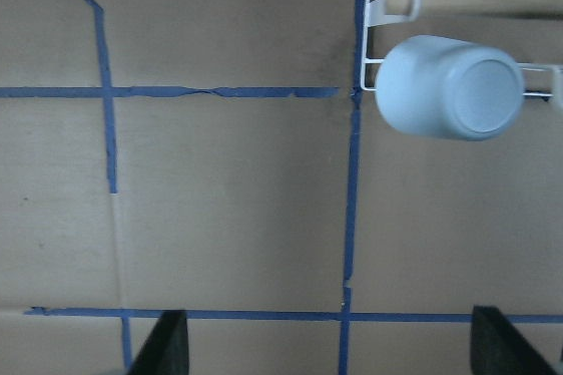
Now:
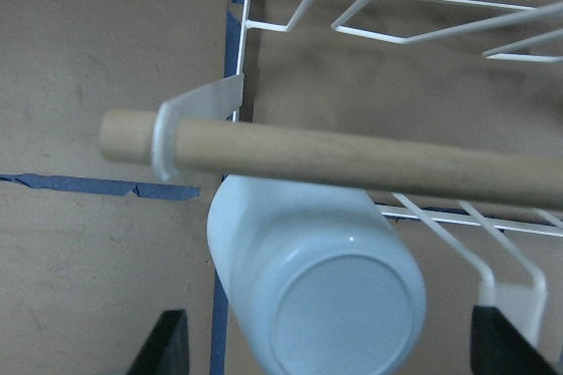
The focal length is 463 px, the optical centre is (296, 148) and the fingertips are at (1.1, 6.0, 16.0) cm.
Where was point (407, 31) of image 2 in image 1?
out of view
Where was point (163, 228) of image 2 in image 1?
[314, 117]
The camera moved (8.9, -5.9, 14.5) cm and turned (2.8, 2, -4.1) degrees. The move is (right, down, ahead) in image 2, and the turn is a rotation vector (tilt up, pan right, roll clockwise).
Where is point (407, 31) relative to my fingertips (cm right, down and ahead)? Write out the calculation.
Match in image 1: out of view, so can't triangulate
Depth by eye ~ 27.1 cm
Right of the camera = (x - centre x) * depth / focal length = (407 - 296) * 27.1 / 463 = 6.5 cm
Down from the camera = (y - centre y) * depth / focal length = (31 - 148) * 27.1 / 463 = -6.8 cm
From the fingertips = (right, down, depth) - fingertips = (6.5, -6.8, 27.1) - (1.1, 6.0, 16.0) = (5.4, -12.8, 11.1) cm
Between the fingers? no
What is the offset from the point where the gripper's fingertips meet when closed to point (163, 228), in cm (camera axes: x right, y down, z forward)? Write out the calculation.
Match in image 1: (314, 117)
Lens distortion: small
Corrected for the turn = (314, 117) rotated by (-2.8, -2, 4.1) degrees = (299, 140)
Shift in x = 299 - 163 = 136 px
Pixels from centre = 299 - 296 = 3 px
Depth = (focal length * move right - pixels from centre * move ahead) / shift = (463 * 8.9 - 3 * 14.5) / 136 = (4120.7 - 43.5) / 136 = 4077.2 / 136 = 30.0 cm
Right of the camera = (x - centre x) * depth / focal length = (163 - 296) * 30.0 / 463 = -8.6 cm
Down from the camera = (y - centre y) * depth / focal length = (228 - 148) * 30.0 / 463 = 5.2 cm
From the fingertips = (right, down, depth) - fingertips = (-8.6, 5.2, 30.0) - (1.1, 6.0, 16.0) = (-9.7, -0.8, 14.0) cm
Between the fingers? no
